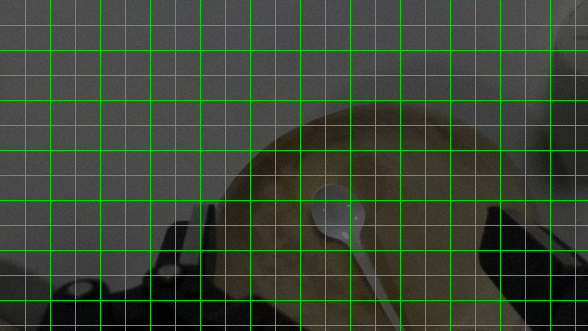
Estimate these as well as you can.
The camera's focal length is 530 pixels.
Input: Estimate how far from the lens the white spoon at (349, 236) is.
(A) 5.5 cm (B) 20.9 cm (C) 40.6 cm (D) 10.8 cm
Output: (C)
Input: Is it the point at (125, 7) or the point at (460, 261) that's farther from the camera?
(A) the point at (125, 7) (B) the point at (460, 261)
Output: (B)
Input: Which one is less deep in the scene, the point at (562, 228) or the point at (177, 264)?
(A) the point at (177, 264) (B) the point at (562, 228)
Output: (A)
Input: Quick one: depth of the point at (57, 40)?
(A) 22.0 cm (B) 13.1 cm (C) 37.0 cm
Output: (C)
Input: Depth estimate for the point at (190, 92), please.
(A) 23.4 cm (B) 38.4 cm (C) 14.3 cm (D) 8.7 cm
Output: (B)
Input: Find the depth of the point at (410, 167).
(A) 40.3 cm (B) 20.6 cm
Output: (A)
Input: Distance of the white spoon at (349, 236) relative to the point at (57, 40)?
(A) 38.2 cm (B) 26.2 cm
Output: (B)
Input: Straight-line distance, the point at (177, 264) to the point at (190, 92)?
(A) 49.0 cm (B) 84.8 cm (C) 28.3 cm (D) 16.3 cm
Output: (C)
